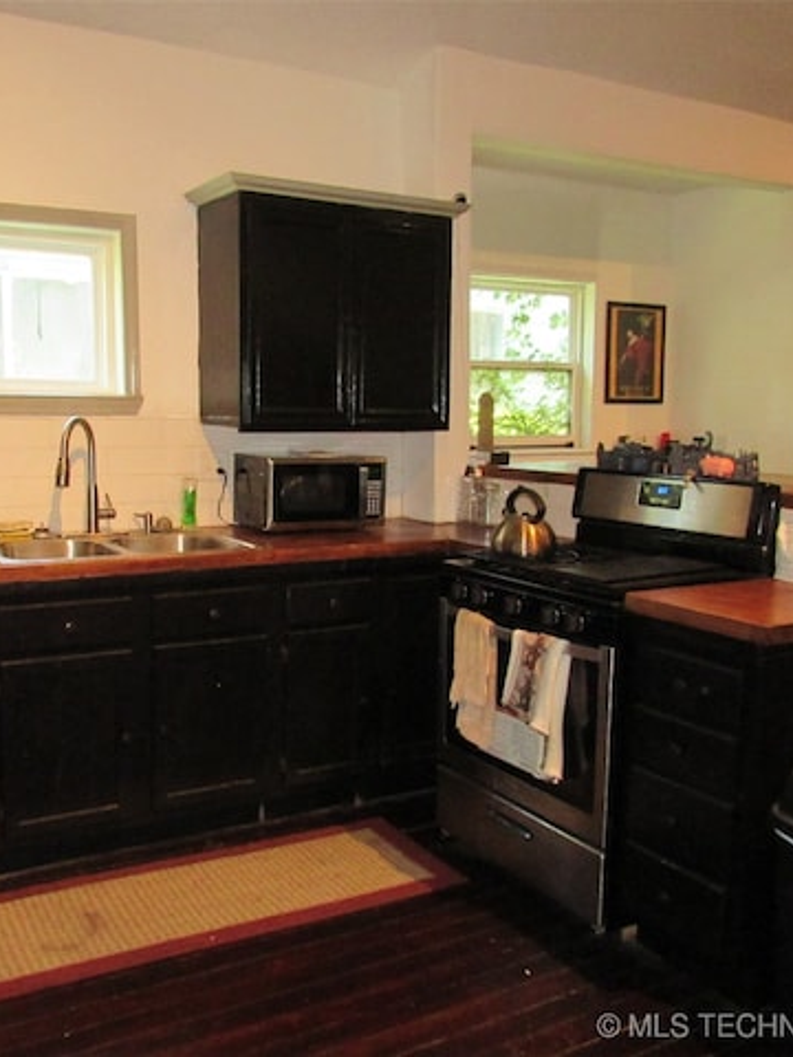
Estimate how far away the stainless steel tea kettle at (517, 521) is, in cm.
309.6
